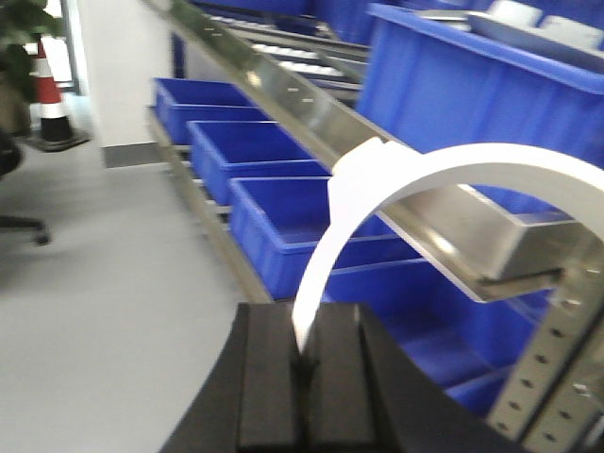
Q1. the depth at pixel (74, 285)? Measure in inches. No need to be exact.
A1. 67 inches

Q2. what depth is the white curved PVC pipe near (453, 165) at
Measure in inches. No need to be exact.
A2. 5 inches

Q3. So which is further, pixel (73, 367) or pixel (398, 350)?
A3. pixel (73, 367)

